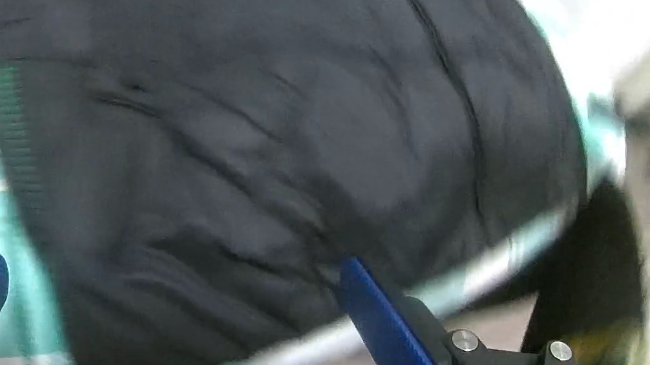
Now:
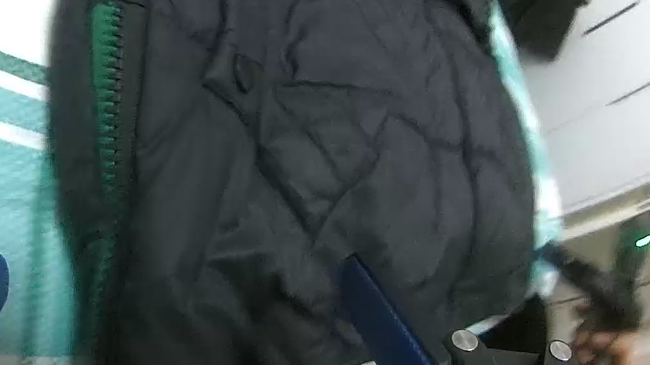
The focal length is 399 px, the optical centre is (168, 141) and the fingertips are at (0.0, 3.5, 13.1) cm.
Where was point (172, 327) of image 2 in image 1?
[107, 306]
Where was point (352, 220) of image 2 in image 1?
[295, 168]
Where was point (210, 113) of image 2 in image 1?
[101, 125]
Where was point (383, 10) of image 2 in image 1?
out of view
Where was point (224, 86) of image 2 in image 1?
[111, 97]
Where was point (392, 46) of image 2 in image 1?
out of view
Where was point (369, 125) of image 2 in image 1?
[289, 72]
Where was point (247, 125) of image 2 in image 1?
[155, 117]
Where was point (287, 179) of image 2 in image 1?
[211, 151]
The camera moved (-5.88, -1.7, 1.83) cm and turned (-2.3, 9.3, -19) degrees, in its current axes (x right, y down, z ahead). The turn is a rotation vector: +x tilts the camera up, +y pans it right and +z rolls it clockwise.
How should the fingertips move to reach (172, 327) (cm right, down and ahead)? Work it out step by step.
Same point in image 1: (107, 306)
Lens distortion: noticeable, but triangulation still works here
Corrected for the turn = (107, 306) rotated by (2.3, -9.3, 19) degrees = (-10, 255)
Disparity in x = -10 − 172 = -182 px
Pixels from centre = -10 − 168 = -178 px
Depth = (focal length × move right − pixels from centre × move ahead) ÷ disparity = (399 × (-5.88) − (-178) × 1.83) ÷ (-182) = (-2346.12 − (-325.74)) ÷ (-182) = -2020.38 ÷ (-182) = 11.1 cm
Right of the camera ≈ 0.1 cm
Down from the camera ≈ 5.6 cm
Offset = (right, down, depth) − fingertips = (0.1, 5.6, 11.1) − (0.0, 3.5, 13.1) = (0.1, 2.1, -2.0) cm
Would closing now pinch that exact spot? maybe
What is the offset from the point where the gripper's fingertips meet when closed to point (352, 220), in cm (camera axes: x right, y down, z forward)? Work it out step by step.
Same point in image 1: (295, 168)
Lens distortion: too large to triangulate
Depth ≈ 15.6 cm
Right of the camera ≈ 7.9 cm
Down from the camera ≈ 3.4 cm
Offset = (right, down, depth) − fingertips = (7.9, 3.4, 15.6) − (0.0, 3.5, 13.1) = (7.9, -0.1, 2.5) cm
Would closing now pinch that exact spot? no
